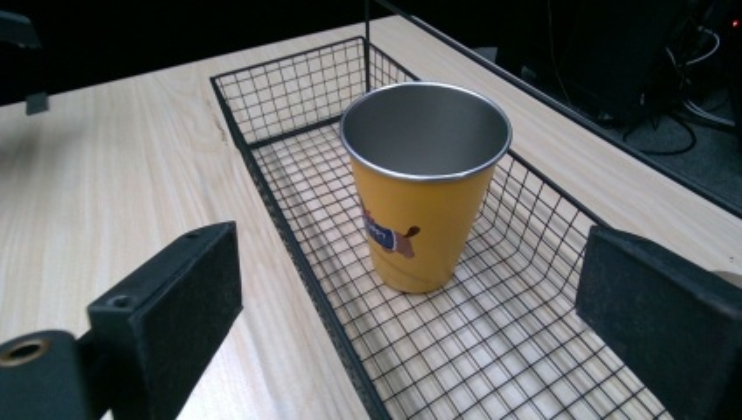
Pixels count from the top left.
[request] width of the cup near (x=426, y=133)? Report lengths in centimeters. No need to be exact.
[reply] 7 cm, roughly.
